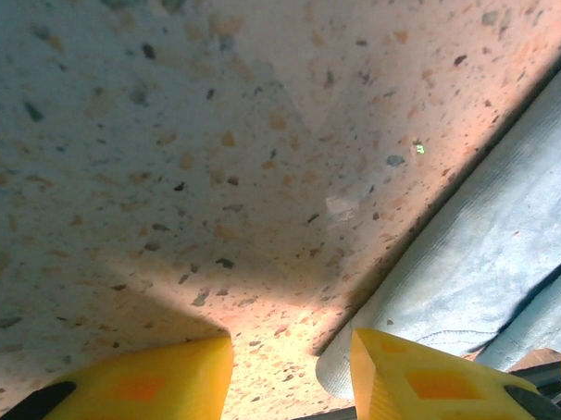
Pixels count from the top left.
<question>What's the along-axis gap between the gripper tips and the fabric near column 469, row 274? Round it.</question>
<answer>0.02m</answer>
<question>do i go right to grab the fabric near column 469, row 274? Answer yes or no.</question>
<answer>Yes</answer>
